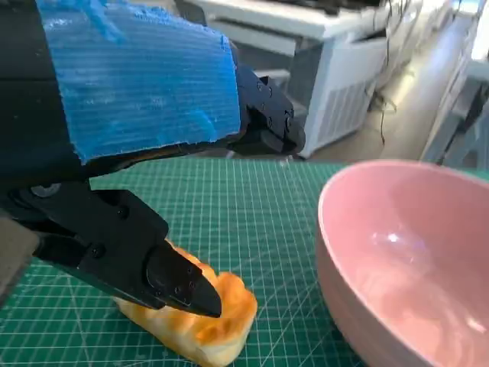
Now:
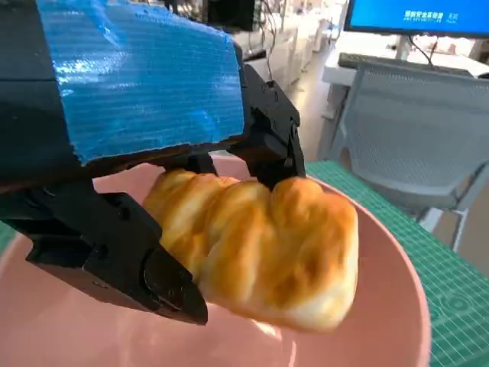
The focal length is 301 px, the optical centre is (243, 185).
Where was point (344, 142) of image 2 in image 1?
[474, 145]
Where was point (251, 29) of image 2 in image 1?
[378, 4]
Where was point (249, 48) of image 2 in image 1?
[372, 26]
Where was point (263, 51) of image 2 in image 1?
[384, 29]
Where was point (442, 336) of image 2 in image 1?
out of view
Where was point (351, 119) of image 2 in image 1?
[488, 121]
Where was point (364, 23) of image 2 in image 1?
out of view
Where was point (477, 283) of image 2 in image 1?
out of view
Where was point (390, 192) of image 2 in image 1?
out of view
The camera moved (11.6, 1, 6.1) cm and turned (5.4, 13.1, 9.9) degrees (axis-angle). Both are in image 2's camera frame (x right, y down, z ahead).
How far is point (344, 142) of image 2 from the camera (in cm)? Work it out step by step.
In image 1: (474, 145)
Lens distortion: small
Corrected for the turn = (474, 145) rotated by (-5.4, -13.1, -9.9) degrees = (372, 149)
Shift in x = 372 - 344 = 28 px
Pixels from centre = 372 - 243 = 129 px
Depth = (focal length × move right - pixels from centre × move ahead) / shift = (301 × 11.6 - 129 × 6.1) / 28 = (3491.6 - 786.9) / 28 = 2704.7 / 28 = 96.6 cm
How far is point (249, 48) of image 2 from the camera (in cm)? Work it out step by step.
In image 1: (372, 26)
Lens distortion: small
Corrected for the turn = (372, 26) rotated by (-5.4, -13.1, -9.9) degrees = (270, 56)
Shift in x = 270 - 249 = 21 px
Pixels from centre = 270 - 243 = 27 px
Depth = (focal length × move right - pixels from centre × move ahead) / shift = (301 × 11.6 - 27 × 6.1) / 21 = (3491.6 - 164.7) / 21 = 3326.9 / 21 = 158.4 cm
